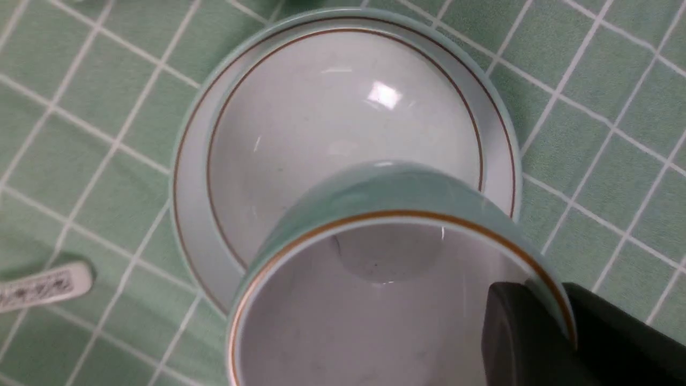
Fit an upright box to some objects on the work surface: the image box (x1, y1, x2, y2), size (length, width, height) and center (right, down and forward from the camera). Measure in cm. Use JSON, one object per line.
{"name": "white plate", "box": [172, 10, 521, 314], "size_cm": [18.0, 12.9, 2.0], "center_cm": [-0.6, -2.6, 25.9]}

